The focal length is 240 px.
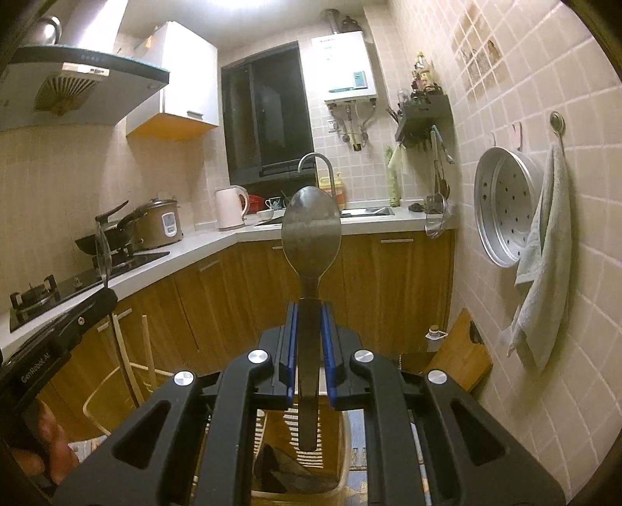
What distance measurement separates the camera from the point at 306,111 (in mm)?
1476

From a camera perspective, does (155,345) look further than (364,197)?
No

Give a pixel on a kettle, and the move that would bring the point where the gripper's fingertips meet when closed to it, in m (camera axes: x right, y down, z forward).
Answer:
[229, 207], offset (-0.452, -0.297, 1.142)

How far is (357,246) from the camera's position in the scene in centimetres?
103.4

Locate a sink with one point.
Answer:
(369, 211)

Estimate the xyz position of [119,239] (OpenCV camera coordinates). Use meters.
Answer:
(-0.759, -0.058, 0.727)

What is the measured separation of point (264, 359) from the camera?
0.258ft

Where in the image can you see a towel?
(544, 265)

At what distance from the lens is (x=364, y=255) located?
40.89 inches

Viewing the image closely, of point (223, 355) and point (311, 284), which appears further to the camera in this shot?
point (223, 355)

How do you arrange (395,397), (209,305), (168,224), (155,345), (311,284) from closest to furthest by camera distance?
(395,397), (311,284), (155,345), (209,305), (168,224)

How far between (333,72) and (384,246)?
1151mm

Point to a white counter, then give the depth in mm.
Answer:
(218, 243), 1026 mm

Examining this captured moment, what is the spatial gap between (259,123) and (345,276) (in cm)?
132.8

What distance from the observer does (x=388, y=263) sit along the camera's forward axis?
102.0 cm

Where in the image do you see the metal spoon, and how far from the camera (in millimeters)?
[311, 230], 131 millimeters

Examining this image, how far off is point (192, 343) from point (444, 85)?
1434mm

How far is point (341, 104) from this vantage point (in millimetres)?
1325

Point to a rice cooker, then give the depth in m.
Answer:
[161,222], 1.045 m

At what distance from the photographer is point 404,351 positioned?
112.7cm

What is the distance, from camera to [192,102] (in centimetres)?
107.3

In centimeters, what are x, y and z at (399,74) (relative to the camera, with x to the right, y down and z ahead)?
(54.2, -108.7, 107.6)

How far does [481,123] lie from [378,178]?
3.220 feet
